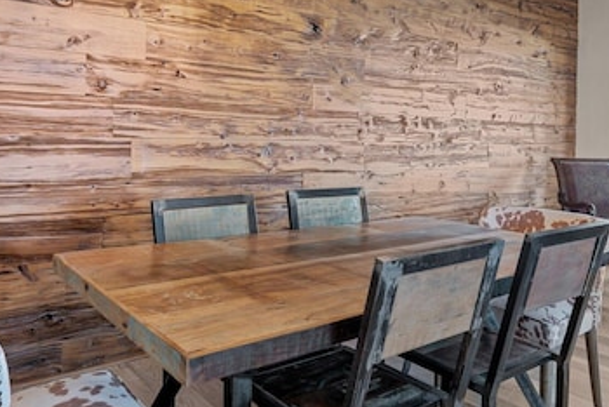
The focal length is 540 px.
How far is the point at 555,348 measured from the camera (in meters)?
2.32

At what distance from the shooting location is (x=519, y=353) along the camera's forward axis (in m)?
2.03

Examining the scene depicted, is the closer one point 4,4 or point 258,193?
point 4,4

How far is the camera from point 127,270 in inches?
66.3

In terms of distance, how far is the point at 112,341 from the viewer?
2.74m

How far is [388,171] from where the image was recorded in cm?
408

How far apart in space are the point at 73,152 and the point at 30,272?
0.59 m

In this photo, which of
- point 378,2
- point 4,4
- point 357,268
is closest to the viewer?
point 357,268

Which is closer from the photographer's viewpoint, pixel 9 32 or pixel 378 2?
pixel 9 32

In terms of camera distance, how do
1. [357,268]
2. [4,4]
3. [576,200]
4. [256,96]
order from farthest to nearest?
[576,200] → [256,96] → [4,4] → [357,268]

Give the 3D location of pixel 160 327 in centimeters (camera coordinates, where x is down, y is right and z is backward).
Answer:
(28, -33, -124)

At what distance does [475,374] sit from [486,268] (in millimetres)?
520

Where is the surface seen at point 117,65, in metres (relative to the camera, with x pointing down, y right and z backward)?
(-0.70, -0.95, -2.57)

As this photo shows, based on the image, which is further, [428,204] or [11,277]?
[428,204]

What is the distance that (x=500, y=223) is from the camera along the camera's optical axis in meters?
2.86

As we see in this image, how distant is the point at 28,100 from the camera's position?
2.30m

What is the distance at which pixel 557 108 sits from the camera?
5708 mm

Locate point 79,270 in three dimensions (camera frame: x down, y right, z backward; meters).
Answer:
(0.21, -0.72, -1.67)

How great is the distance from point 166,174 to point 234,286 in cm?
141

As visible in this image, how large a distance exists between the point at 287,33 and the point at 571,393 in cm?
238

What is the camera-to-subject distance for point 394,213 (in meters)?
4.14

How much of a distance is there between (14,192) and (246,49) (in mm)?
1519

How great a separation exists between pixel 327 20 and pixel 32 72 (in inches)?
77.4
